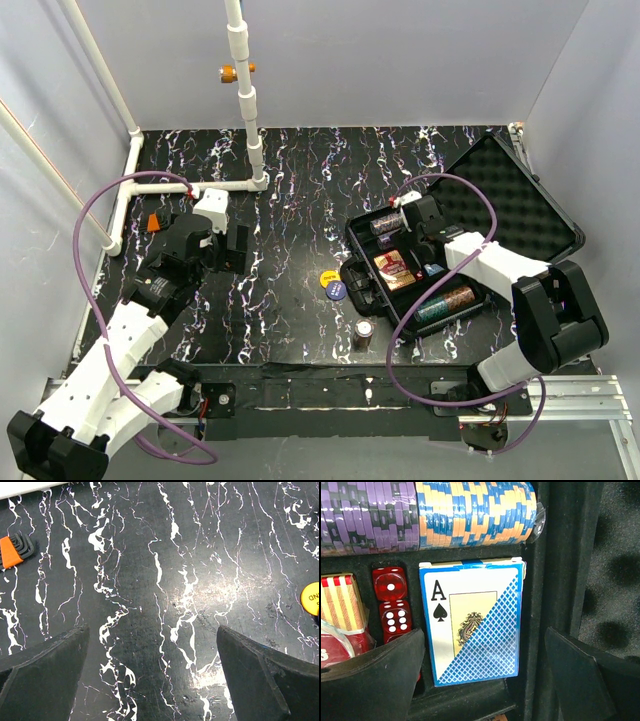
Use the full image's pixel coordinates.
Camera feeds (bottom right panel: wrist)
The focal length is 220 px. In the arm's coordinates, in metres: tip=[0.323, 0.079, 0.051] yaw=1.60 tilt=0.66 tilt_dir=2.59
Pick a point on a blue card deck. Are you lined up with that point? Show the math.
Blue card deck: at (473, 627)
Where the gripper would land if lowered straight down: (476, 629)
Gap right in the picture ≈ -0.002 m
Gap up in the picture ≈ 0.002 m
Picture right, in the arm's axes = (cos(yaw), sin(yaw)) = (cos(1.60), sin(1.60)) = (-0.029, 1.000)
Picture up, in the arm's axes = (-sin(yaw), cos(yaw)) = (-1.000, -0.029)
Move = gap right × picture right + gap up × picture up = -0.002 × (-0.029, 1.000) + 0.002 × (-1.000, -0.029) = (-0.002, -0.002) m
New position = tip + move = (0.323, 0.079) + (-0.002, -0.002) = (0.321, 0.077) m
Length of the move = √((-0.002)² + (-0.002)²) = 0.003 m
Lined up (within 0.02 m)? 0.003 < 0.02, so yes
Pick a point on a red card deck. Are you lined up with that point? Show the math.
Red card deck: at (321, 614)
Where the gripper would land if lowered straight down: (476, 629)
Gap right in the picture ≈ -0.084 m
Gap up in the picture ≈ 0.024 m
Picture right, in the arm's axes = (cos(yaw), sin(yaw)) = (cos(1.60), sin(1.60)) = (-0.029, 1.000)
Picture up, in the arm's axes = (-sin(yaw), cos(yaw)) = (-1.000, -0.029)
Move = gap right × picture right + gap up × picture up = -0.084 × (-0.029, 1.000) + 0.024 × (-1.000, -0.029) = (-0.022, -0.085) m
New position = tip + move = (0.323, 0.079) + (-0.022, -0.085) = (0.301, -0.006) m
Length of the move = √((-0.022)² + (-0.085)²) = 0.088 m
Lined up (within 0.02 m)? 0.088 ≥ 0.02, so no
